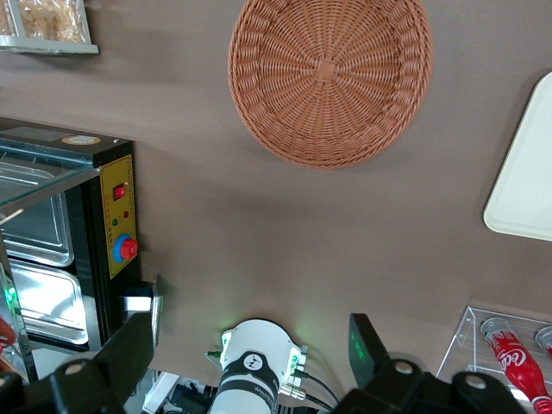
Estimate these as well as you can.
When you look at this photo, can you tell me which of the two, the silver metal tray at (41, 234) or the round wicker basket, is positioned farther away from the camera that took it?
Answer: silver metal tray
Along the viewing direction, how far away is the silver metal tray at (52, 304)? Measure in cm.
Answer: 70.2
